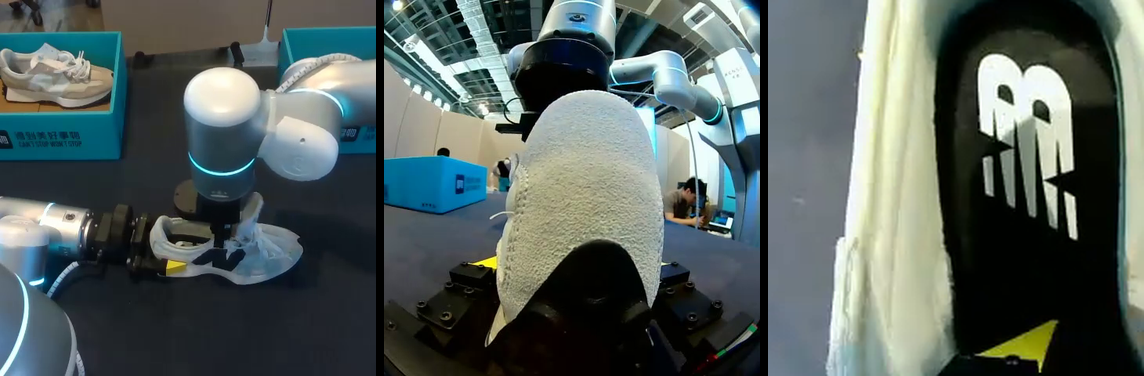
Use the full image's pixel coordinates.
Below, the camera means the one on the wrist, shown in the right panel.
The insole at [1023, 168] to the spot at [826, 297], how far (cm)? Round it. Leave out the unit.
14
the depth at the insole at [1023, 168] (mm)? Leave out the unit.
109
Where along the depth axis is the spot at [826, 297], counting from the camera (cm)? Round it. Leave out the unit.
19
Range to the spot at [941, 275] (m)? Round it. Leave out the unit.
0.11
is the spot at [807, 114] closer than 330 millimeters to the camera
Yep.
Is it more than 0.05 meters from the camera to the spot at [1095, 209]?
Yep.
